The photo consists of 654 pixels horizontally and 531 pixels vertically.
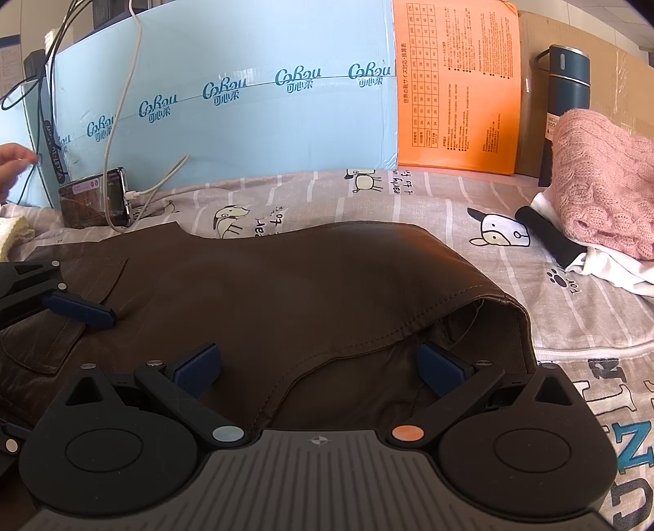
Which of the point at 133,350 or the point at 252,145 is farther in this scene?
the point at 252,145

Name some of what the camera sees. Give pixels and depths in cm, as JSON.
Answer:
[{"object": "cartoon-print bed", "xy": [491, 196], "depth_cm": 33.1}, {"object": "brown jacket", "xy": [286, 286], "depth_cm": 18.5}]

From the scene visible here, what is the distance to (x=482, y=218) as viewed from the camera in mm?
245

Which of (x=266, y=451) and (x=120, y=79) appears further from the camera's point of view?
(x=120, y=79)

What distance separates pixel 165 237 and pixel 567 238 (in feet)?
1.160

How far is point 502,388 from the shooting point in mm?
72

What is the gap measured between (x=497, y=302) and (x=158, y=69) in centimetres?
40.4

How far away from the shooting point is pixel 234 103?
314 mm

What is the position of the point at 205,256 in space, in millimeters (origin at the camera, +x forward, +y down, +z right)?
(218, -7, -91)

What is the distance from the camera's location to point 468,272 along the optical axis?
0.479 ft

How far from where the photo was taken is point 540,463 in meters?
0.038

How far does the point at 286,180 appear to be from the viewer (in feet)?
1.211

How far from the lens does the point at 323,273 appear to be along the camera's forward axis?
18.9 centimetres

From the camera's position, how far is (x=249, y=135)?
1.115 ft

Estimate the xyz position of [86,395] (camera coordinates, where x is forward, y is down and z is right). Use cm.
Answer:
(6.3, 3.8, -7.0)

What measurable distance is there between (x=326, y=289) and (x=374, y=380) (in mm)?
64

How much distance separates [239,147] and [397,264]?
0.894ft

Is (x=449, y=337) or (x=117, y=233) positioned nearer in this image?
(x=449, y=337)
